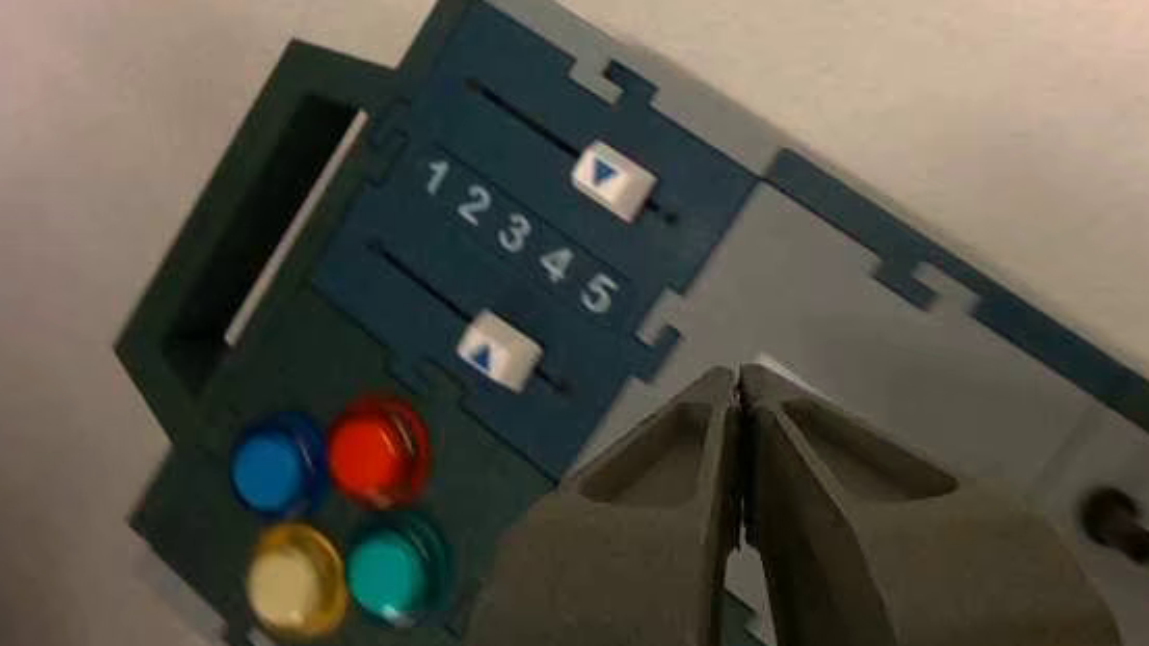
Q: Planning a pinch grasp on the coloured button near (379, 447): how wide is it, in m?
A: 0.028 m wide.
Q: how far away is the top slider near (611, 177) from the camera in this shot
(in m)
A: Around 0.227 m.
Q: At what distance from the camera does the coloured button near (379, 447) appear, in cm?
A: Its depth is about 24.6 cm.
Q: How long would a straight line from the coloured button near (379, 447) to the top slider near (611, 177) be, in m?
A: My estimate is 0.101 m.
